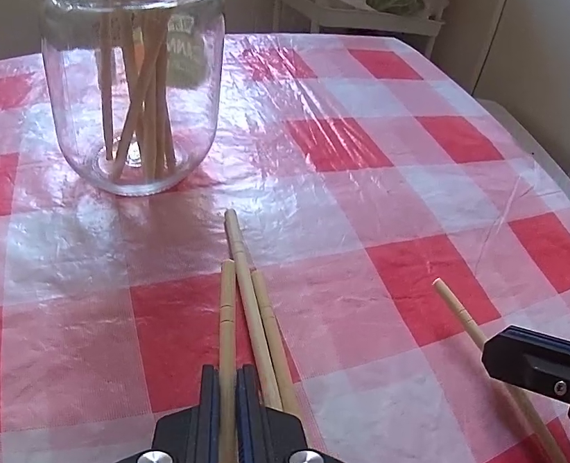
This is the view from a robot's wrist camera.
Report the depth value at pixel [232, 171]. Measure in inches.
9.1
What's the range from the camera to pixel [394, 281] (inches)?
7.7
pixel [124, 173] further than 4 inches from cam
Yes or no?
yes
